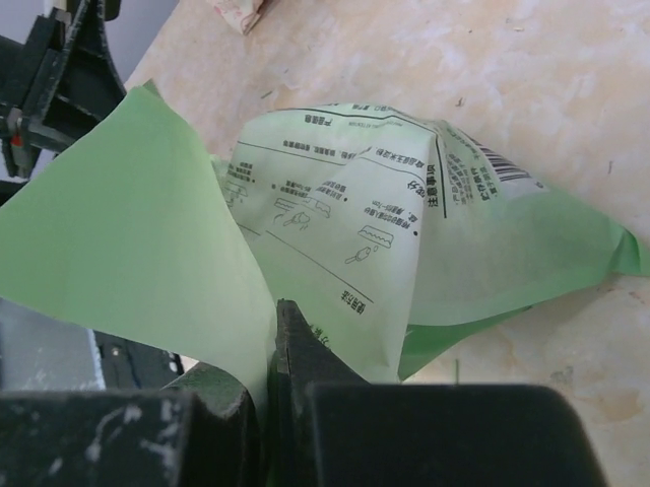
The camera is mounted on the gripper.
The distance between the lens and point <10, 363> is 0.650 metres.
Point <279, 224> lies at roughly 0.207 metres from the camera.
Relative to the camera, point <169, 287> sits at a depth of 0.101 metres.
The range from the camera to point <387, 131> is 0.199 metres.
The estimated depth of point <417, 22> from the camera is 0.358 metres.
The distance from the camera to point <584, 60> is 0.278 metres.
